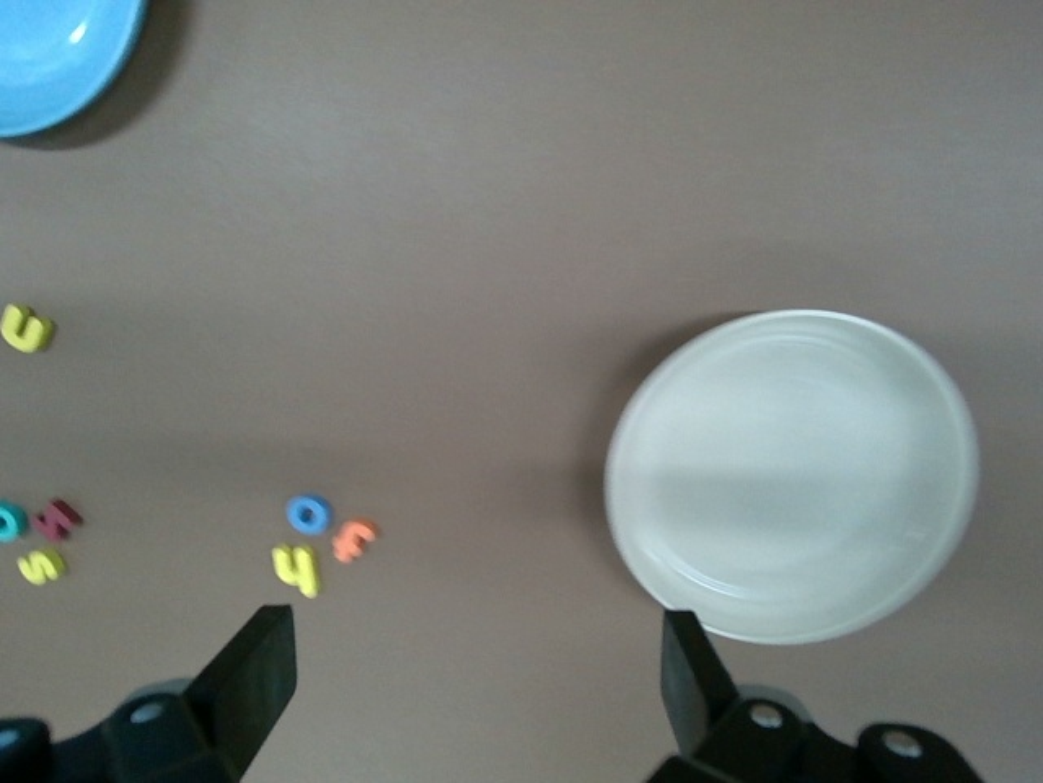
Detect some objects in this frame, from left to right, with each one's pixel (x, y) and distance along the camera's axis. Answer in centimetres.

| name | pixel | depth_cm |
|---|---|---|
| yellow letter | [25, 331] | 38.7 |
| yellow letter | [41, 566] | 42.5 |
| red letter | [57, 519] | 41.3 |
| yellow letter | [295, 566] | 41.4 |
| orange letter | [349, 544] | 40.2 |
| white plate | [797, 475] | 37.0 |

